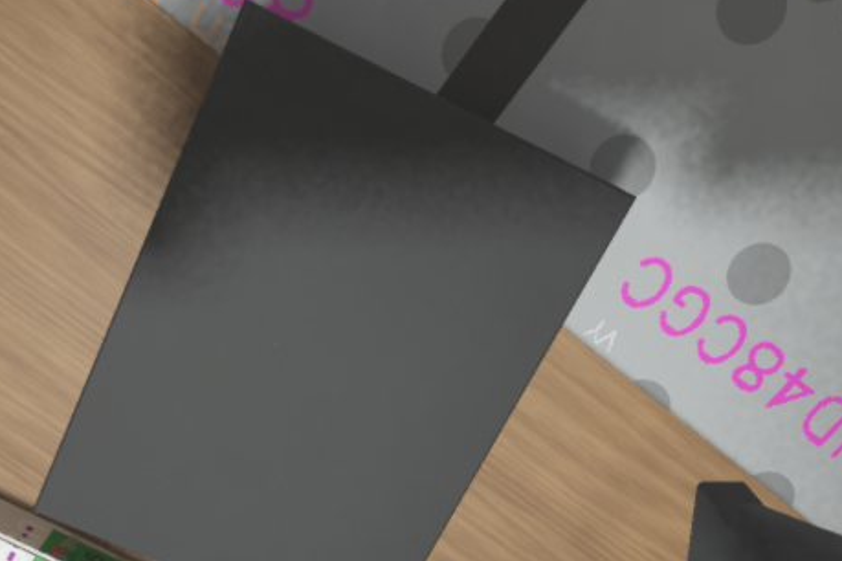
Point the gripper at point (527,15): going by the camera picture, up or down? up
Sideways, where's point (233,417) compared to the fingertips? 0.02 m to the left
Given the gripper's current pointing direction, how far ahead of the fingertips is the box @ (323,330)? 0.08 m
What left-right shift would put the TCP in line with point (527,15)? 0.04 m to the right
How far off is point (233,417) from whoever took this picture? 0.18 m
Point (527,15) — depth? 0.18 m
